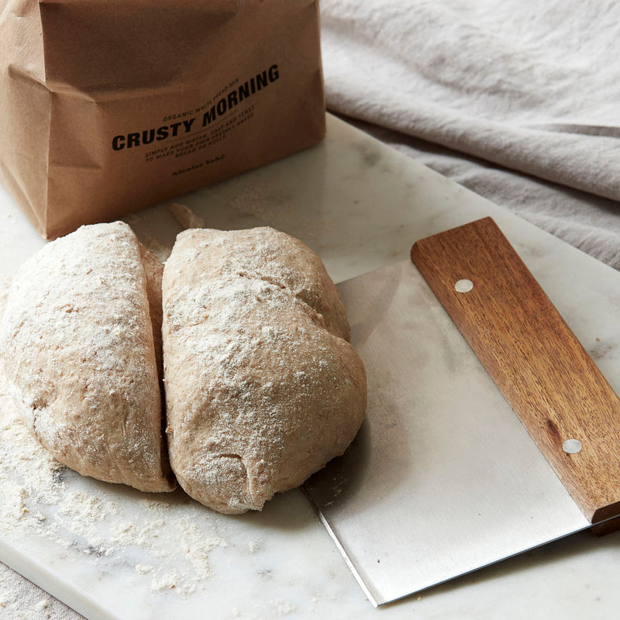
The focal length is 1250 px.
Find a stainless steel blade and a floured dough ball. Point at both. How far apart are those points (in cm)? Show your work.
Stainless steel blade: pixel (431, 453), depth ≈ 58.3 cm
Floured dough ball: pixel (253, 367), depth ≈ 55.4 cm
Gap across the image ≈ 9.2 cm
Depth gap = 58.3 - 55.4 = 2.9 cm
Total distance = √(gap across the image² + depth gap²) = √(9.2² + 2.9²) = 9.6 cm
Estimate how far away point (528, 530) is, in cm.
55.1
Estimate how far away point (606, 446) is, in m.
0.564
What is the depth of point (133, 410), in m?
0.554
